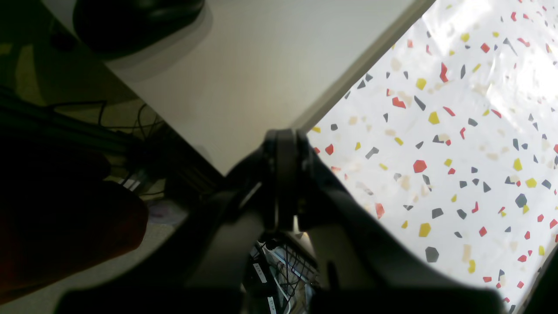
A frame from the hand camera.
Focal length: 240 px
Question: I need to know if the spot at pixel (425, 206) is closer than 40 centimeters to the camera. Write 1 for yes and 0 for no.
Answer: 1

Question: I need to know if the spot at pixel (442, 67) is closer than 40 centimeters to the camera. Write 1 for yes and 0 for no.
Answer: 1

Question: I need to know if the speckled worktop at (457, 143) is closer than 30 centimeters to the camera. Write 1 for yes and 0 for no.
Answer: 1

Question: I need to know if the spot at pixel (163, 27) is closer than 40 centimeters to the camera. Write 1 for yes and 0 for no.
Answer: 1

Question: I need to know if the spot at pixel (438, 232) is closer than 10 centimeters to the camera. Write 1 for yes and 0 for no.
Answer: 0

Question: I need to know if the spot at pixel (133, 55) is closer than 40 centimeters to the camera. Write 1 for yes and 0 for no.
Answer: 1

